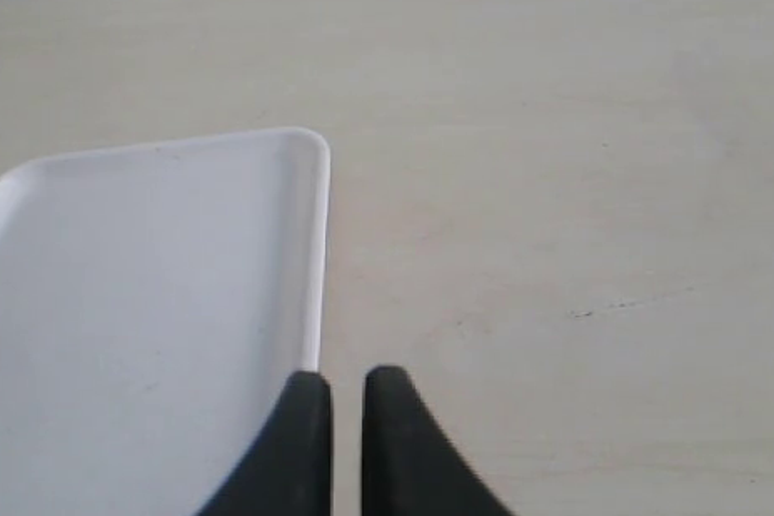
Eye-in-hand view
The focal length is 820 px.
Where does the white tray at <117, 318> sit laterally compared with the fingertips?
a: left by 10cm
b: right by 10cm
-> a
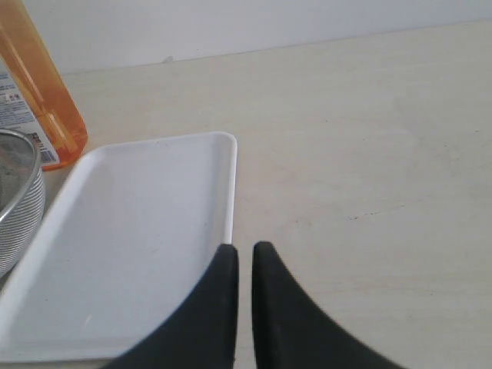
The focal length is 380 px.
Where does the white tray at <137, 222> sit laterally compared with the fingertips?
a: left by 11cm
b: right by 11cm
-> a
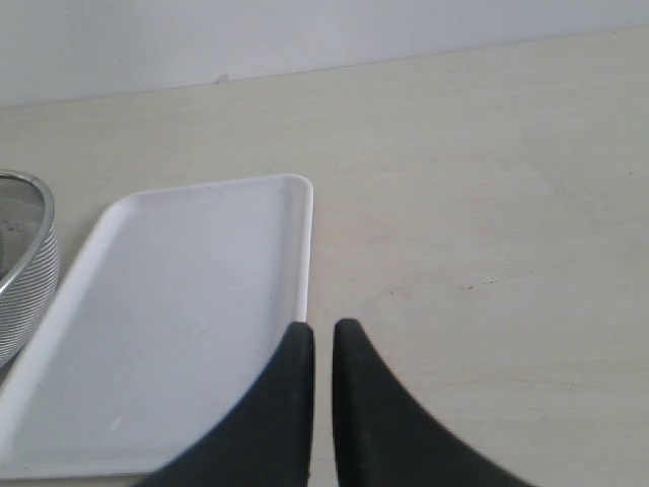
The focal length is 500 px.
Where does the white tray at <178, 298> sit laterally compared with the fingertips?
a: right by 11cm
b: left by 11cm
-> b
